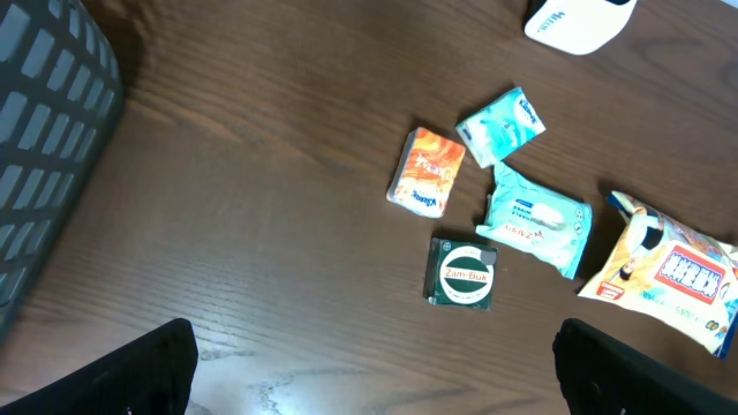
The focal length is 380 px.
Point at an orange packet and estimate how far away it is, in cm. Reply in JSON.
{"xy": [427, 171], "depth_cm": 35.1}
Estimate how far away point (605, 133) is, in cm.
43.1
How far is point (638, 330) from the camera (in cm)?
43.5
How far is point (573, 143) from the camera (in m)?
0.420
